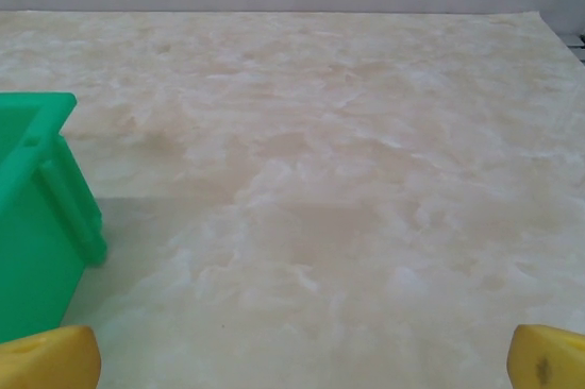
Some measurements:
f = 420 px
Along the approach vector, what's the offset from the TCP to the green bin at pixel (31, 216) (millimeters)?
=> The green bin at pixel (31, 216) is 70 mm ahead.
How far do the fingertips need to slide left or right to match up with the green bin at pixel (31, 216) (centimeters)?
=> That's 10.4 cm to the left.
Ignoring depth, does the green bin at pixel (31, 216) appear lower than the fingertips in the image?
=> No.
